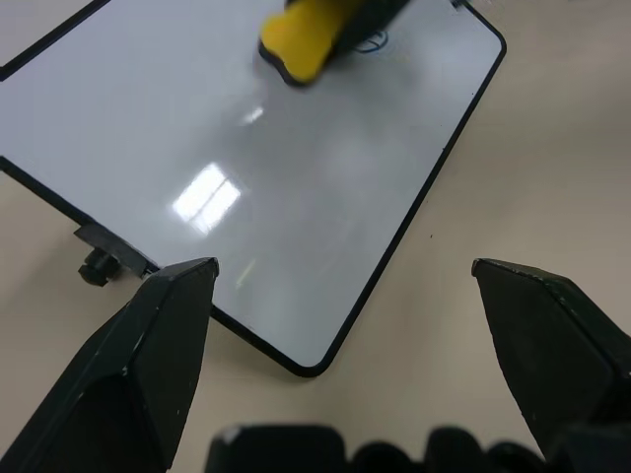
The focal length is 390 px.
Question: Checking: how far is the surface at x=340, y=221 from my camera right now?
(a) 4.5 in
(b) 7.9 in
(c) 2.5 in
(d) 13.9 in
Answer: (b)

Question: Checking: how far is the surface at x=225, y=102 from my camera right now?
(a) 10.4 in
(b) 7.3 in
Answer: (b)

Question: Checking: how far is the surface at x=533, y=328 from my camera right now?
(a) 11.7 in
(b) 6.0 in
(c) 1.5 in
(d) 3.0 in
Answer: (d)

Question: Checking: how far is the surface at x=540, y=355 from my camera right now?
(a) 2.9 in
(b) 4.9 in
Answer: (a)

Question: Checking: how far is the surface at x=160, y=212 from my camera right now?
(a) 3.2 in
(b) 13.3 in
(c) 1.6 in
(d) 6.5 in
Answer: (d)

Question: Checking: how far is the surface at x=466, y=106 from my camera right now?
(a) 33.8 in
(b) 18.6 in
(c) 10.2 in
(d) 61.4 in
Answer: (c)

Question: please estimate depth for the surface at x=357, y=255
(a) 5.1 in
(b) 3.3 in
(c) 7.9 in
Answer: (c)

